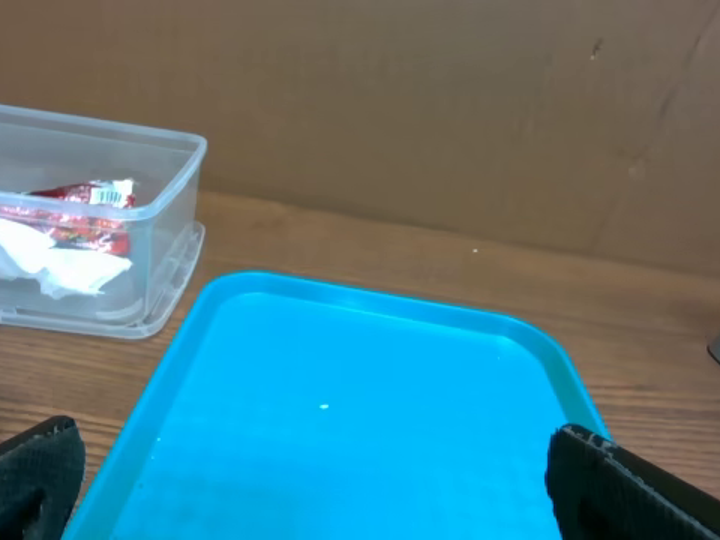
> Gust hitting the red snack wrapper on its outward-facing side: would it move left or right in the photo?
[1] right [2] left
1
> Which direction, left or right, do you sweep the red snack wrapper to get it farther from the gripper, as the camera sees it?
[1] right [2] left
2
